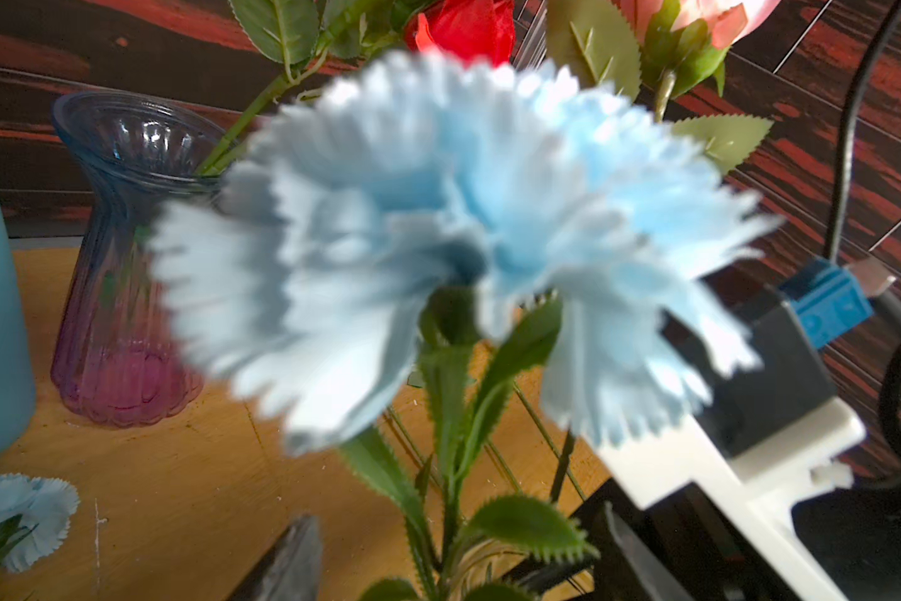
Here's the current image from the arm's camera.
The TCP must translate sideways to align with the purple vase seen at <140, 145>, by 0.200 metres to the left.
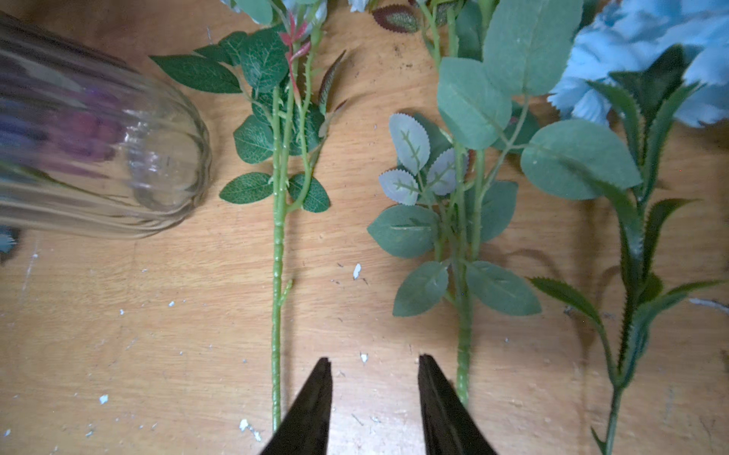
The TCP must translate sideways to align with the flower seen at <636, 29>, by 0.096 metres to the right.
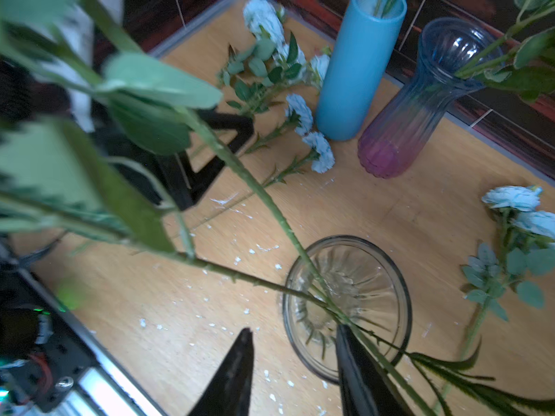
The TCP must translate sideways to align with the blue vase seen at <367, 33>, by 0.099 metres to the right.
